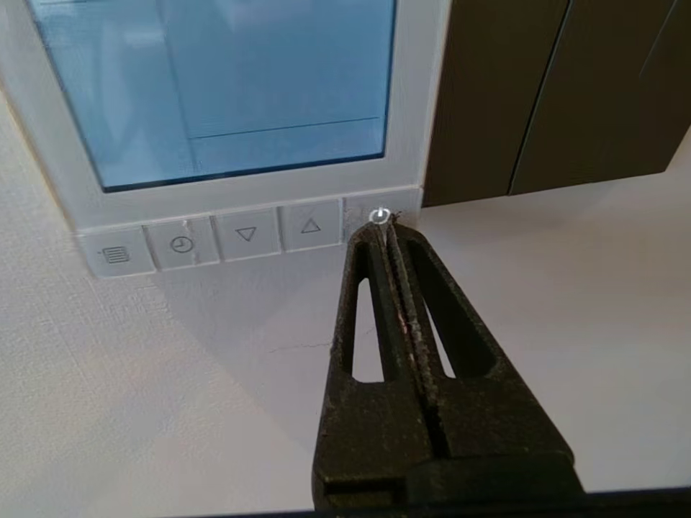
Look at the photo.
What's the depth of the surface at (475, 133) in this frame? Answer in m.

0.120

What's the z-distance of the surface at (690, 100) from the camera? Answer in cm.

13.3

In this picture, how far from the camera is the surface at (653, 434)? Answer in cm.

30.7

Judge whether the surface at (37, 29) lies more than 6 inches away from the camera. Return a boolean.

false

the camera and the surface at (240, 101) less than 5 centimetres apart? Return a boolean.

false

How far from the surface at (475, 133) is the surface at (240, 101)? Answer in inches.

2.4

